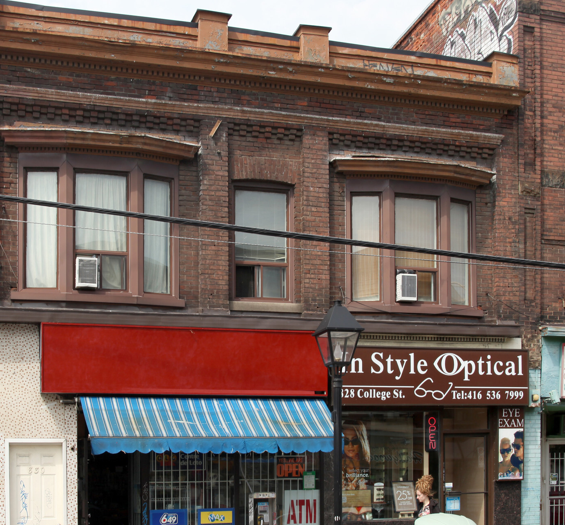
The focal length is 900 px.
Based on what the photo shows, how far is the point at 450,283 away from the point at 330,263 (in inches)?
86.0

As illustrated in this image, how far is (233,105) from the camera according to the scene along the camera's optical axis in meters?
14.3

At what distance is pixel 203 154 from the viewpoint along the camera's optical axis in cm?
1399

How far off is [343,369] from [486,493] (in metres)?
3.68

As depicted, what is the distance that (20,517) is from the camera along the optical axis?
12.3 metres

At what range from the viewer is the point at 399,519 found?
47.9ft

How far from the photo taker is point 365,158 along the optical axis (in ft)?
48.4

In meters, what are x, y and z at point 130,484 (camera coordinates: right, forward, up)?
(-2.33, 13.63, -3.41)

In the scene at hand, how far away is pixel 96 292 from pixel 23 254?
1.19 metres

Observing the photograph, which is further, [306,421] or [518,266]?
[518,266]

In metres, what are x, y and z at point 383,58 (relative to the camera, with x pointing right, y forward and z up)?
(1.72, 15.58, 3.48)

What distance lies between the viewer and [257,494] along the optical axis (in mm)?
13549

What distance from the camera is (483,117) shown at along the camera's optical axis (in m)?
16.0

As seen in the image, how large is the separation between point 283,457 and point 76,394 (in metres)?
3.42

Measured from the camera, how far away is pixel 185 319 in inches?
527

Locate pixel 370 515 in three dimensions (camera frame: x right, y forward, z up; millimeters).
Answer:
(1429, 14483, -4090)

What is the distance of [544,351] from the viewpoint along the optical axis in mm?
15680

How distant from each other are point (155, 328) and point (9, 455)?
108 inches

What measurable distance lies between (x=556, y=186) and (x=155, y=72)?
739 cm
